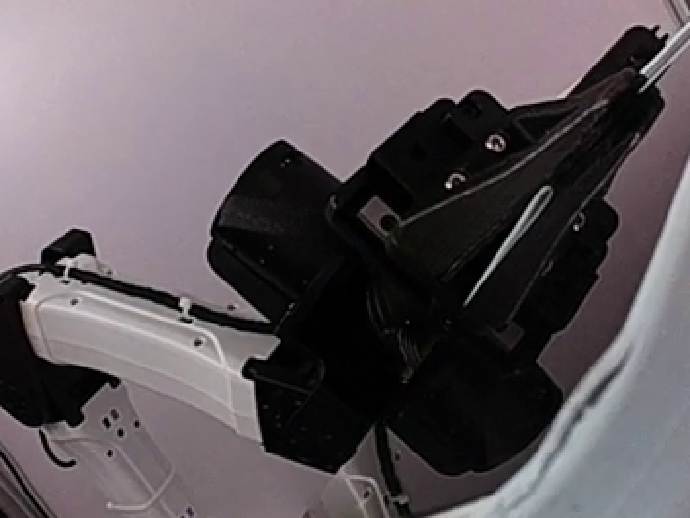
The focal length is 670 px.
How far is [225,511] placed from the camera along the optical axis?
77.8 centimetres

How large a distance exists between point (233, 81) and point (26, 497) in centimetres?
55.6

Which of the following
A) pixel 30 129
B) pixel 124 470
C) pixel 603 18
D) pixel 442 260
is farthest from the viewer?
pixel 603 18

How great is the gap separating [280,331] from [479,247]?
0.476ft

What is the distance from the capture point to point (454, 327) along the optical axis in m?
0.195

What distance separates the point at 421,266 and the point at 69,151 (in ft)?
1.950

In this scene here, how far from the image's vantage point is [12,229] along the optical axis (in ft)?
2.244

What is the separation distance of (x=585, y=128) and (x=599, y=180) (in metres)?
0.013

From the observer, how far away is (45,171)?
67.7 centimetres

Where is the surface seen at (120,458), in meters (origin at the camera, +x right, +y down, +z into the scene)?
(-0.171, 0.149, 0.470)

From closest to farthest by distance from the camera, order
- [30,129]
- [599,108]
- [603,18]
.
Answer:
[599,108]
[30,129]
[603,18]

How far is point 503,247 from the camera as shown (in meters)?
0.169

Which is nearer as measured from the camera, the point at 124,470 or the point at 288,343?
the point at 288,343

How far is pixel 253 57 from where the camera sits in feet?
2.231

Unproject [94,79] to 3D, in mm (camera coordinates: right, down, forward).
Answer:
(-270, -191, 664)

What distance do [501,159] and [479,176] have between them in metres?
0.024

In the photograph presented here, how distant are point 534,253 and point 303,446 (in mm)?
194

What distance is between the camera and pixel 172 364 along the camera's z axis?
1.161ft

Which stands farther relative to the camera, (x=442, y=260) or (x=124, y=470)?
(x=124, y=470)

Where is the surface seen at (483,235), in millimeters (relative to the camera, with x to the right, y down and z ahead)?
(36, -6, 173)

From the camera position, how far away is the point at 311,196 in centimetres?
28.2

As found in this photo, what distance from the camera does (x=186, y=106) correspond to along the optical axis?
68.2 cm

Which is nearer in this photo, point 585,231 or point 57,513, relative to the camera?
point 585,231
